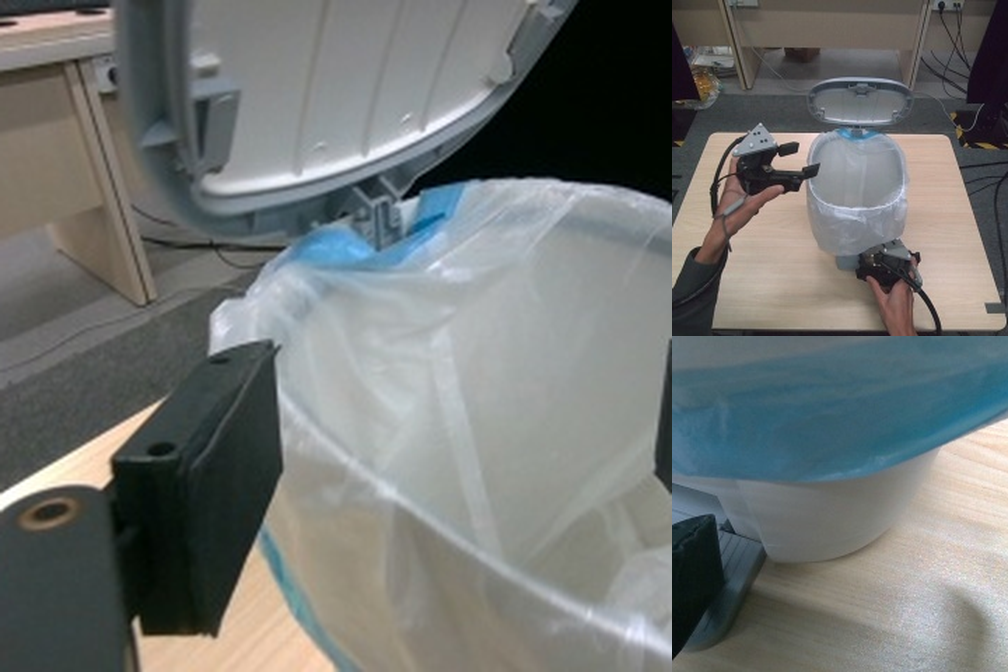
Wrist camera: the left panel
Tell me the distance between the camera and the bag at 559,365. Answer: 27.4 centimetres
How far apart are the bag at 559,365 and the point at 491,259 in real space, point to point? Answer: 6.2 centimetres
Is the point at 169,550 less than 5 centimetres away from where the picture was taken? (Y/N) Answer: N
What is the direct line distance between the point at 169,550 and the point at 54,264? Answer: 214.6 centimetres
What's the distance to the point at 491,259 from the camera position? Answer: 25.8 centimetres
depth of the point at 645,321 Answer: 25.3 centimetres
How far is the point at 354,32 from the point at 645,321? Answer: 17.0 centimetres
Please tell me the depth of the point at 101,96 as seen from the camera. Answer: 152.2 centimetres
